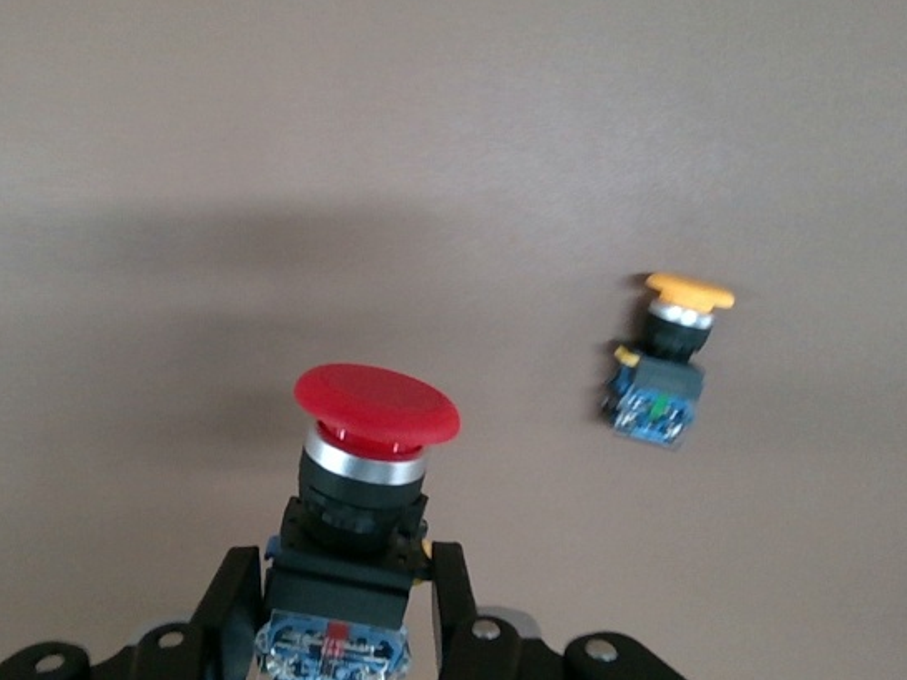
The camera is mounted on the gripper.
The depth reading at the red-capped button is 13.9 cm.
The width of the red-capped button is 3.6 cm.
